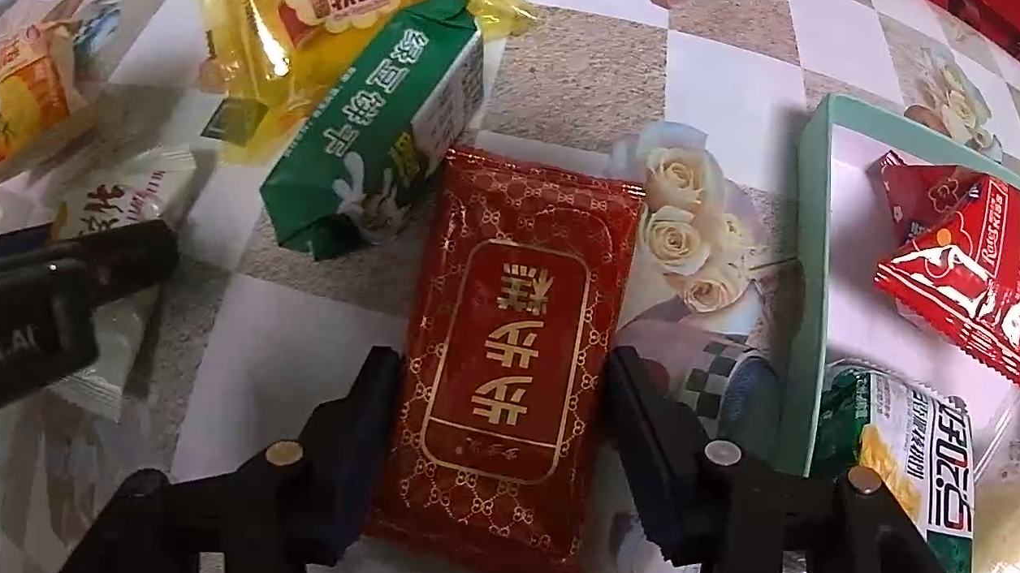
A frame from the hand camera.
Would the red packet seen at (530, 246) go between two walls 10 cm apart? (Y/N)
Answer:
Y
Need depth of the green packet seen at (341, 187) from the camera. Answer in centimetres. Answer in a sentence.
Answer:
Seen from the camera, the green packet seen at (341, 187) lies at a depth of 10.8 cm.
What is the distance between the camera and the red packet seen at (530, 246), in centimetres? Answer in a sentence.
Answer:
The red packet seen at (530, 246) sits 13.0 cm from the camera.
